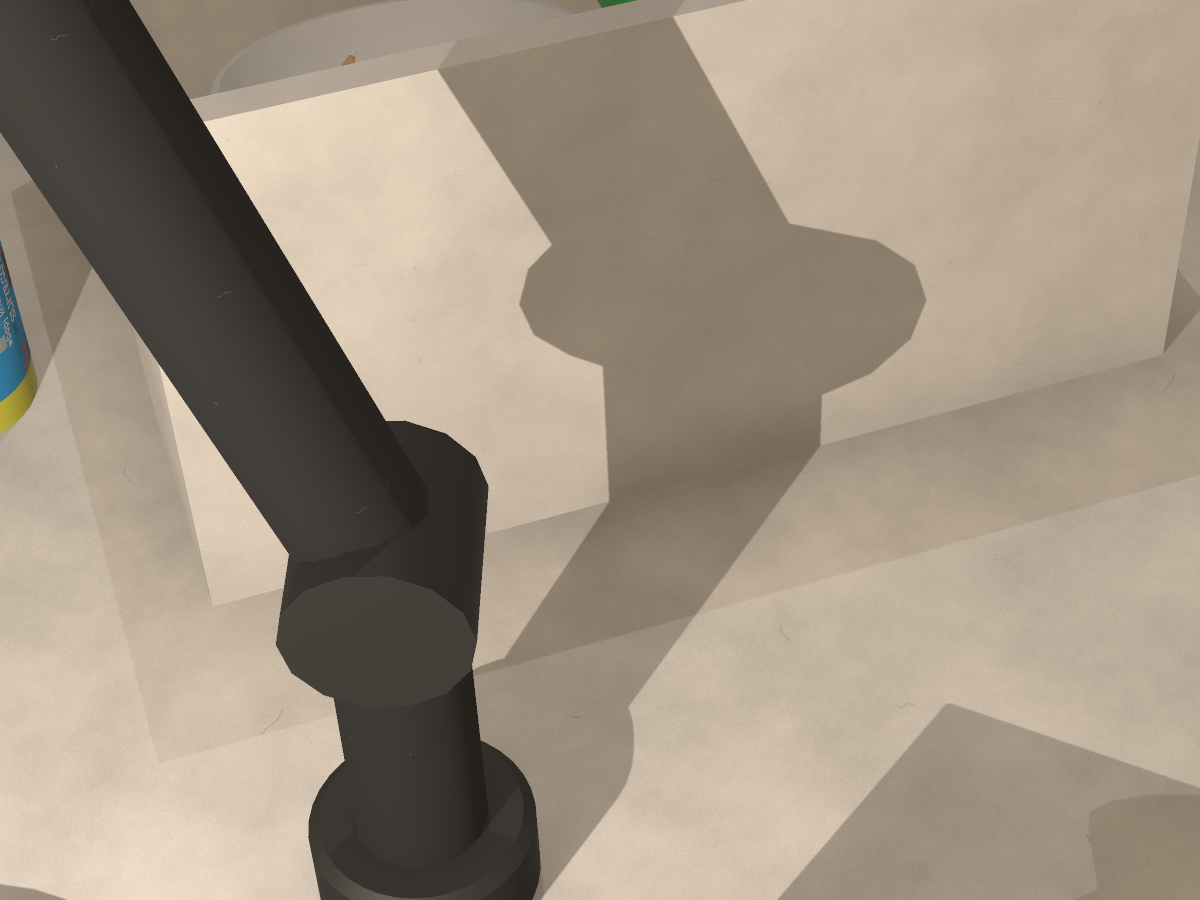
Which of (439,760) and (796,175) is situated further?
(796,175)

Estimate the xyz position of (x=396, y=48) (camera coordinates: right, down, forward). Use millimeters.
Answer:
(-90, -178, 1081)

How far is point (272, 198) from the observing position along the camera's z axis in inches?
31.75

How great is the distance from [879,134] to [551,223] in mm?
124

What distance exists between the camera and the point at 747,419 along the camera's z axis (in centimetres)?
95.2

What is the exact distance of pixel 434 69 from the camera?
2.602 feet

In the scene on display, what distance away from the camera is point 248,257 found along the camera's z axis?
629 mm

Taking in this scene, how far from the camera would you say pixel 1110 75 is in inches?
35.09

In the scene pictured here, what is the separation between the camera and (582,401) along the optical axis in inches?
36.07

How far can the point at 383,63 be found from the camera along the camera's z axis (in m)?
0.797

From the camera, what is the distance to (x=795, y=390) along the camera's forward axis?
3.116 feet

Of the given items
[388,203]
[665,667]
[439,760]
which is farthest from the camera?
[665,667]

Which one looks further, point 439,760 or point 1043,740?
point 1043,740

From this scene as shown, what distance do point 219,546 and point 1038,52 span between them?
349mm

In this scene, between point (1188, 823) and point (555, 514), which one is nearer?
point (1188, 823)

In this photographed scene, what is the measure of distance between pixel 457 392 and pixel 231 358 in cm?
25.8

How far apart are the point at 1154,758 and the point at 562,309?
264 millimetres

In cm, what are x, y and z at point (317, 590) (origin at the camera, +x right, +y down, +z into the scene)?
(-7.9, 4.0, 68.6)

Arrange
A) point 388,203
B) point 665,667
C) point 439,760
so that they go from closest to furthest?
point 439,760
point 388,203
point 665,667

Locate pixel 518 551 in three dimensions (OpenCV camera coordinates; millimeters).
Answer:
(-31, 39, 940)

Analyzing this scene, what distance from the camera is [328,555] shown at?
2.263ft

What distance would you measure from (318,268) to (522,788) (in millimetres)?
189

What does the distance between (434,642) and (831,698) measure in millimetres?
227
